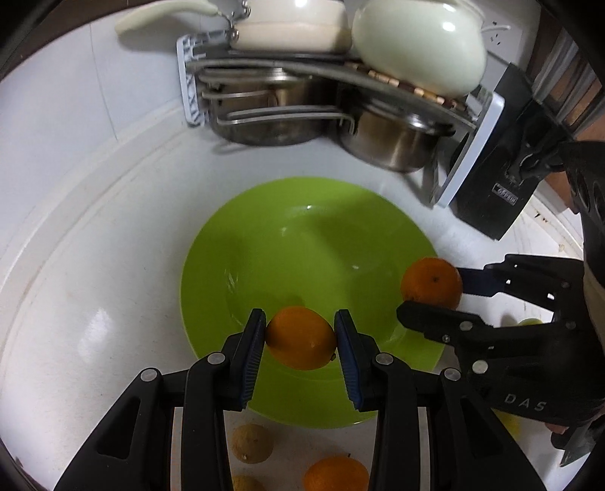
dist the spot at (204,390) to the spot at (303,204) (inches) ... 7.5
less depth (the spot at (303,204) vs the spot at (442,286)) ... spot at (442,286)
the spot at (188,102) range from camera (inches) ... 10.7
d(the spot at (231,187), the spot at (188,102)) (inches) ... 7.5
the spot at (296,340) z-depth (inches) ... 4.0
